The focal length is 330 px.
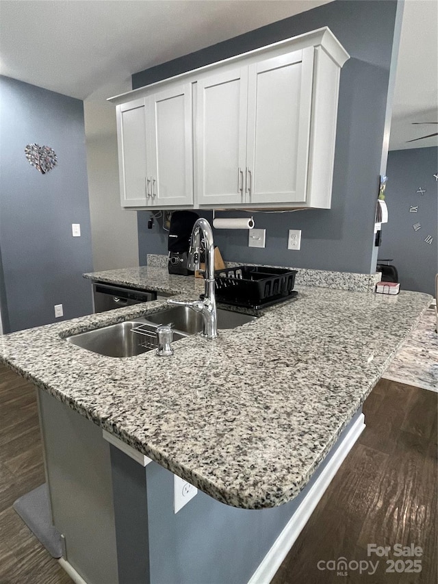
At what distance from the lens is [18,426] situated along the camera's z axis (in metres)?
2.18

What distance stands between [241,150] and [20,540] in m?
2.17

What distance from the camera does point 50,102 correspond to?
3.19 meters

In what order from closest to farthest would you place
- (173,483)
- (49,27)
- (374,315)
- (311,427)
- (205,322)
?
(311,427) < (173,483) < (205,322) < (374,315) < (49,27)

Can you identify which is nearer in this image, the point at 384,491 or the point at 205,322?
the point at 205,322

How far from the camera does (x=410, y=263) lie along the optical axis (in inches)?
229

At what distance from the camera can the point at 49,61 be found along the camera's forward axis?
2555 mm

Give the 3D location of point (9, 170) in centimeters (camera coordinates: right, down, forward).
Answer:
(-189, -110, 301)

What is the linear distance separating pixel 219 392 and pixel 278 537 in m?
1.03

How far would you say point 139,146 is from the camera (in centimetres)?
240

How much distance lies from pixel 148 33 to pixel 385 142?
1.64 metres

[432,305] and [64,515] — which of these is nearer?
[64,515]

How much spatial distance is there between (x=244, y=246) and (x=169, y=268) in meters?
0.61

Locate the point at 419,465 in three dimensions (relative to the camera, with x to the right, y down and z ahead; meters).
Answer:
(1.16, 1.00, 1.92)

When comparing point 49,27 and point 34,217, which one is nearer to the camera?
point 49,27

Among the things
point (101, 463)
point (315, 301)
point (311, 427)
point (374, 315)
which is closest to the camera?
point (311, 427)

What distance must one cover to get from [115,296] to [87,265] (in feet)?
5.27

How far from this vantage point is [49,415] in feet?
3.80

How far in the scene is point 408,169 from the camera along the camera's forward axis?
566 centimetres

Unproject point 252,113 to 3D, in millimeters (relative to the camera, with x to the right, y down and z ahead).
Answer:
(182, -982, 1832)

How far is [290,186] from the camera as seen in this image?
5.81 feet

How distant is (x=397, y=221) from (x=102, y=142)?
5.07 m

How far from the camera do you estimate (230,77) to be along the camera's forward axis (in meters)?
1.87
